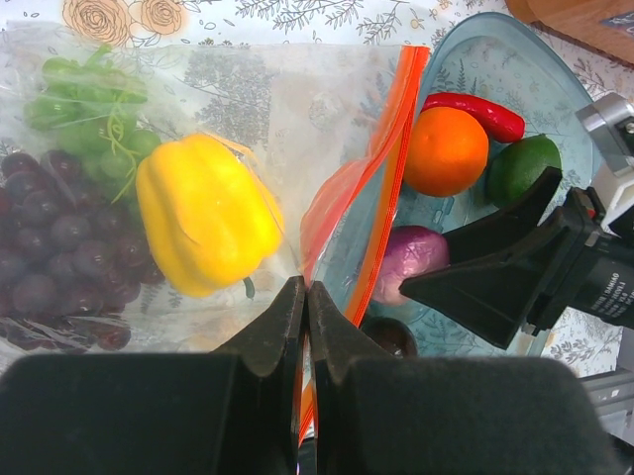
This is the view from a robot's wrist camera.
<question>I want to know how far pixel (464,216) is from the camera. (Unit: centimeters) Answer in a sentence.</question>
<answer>Measured from the camera, pixel (464,216) is 41.7cm away.</answer>
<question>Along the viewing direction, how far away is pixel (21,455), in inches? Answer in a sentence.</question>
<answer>The camera is separated from pixel (21,455) by 1.1in.</answer>
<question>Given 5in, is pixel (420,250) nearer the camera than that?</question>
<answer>no</answer>
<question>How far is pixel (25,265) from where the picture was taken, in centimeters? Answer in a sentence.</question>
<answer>Relative to the camera, pixel (25,265) sits at a depth of 23.2cm.</answer>
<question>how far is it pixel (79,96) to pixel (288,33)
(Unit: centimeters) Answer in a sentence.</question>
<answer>The segment joining pixel (79,96) and pixel (288,33) has a length of 16.3cm.</answer>
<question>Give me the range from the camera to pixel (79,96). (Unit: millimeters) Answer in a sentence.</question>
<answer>Pixel (79,96) lies at roughly 248mm from the camera.</answer>
